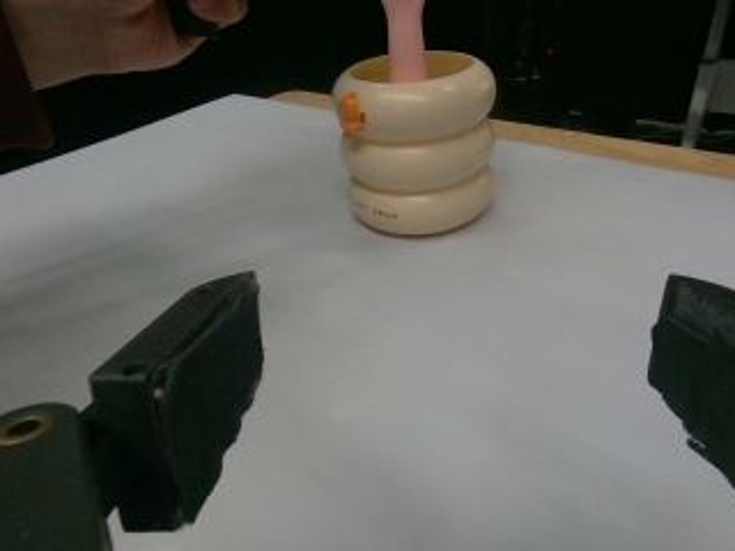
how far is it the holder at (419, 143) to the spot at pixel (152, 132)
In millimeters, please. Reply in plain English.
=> I get 422 mm.
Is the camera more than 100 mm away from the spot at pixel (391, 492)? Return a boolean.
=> True
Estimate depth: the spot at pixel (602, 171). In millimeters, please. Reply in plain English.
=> I'd say 374 mm.
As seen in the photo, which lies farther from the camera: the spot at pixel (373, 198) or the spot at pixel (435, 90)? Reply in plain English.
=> The spot at pixel (373, 198) is more distant.
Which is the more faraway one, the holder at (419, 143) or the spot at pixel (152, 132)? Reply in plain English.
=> Farther: the spot at pixel (152, 132)
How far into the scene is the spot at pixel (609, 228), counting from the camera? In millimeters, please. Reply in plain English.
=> About 308 mm.
